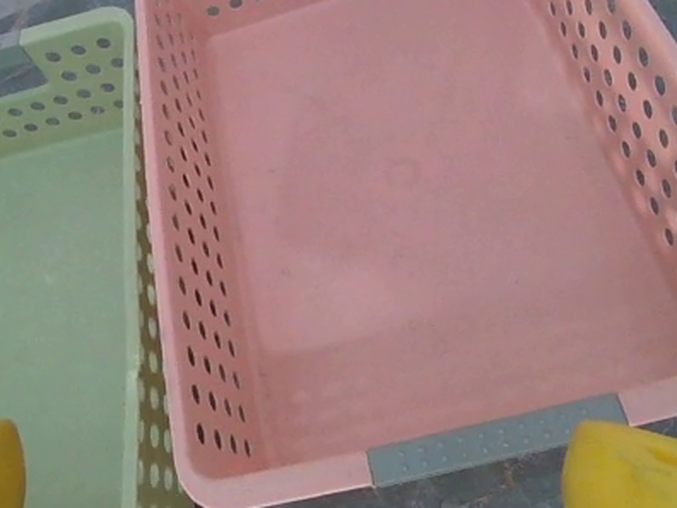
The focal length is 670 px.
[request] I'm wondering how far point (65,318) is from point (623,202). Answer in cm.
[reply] Looks like 28.5 centimetres.
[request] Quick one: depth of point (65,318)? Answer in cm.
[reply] Roughly 35.1 centimetres from the viewpoint.
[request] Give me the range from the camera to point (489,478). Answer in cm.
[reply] I'd say 28.9 centimetres.
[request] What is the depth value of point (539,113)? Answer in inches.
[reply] I'd estimate 13.5 inches.
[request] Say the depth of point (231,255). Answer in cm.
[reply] Looks like 34.2 centimetres.
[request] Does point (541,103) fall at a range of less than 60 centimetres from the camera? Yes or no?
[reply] yes
